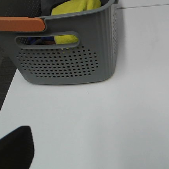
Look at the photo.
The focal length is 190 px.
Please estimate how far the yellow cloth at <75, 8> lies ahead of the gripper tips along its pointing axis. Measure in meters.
It's 0.411 meters.
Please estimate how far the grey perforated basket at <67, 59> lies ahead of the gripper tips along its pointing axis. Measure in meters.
It's 0.288 meters.
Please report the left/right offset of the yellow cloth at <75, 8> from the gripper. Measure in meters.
Roughly 0.073 meters left for the yellow cloth at <75, 8>.
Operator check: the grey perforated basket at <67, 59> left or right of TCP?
Left, no doubt.
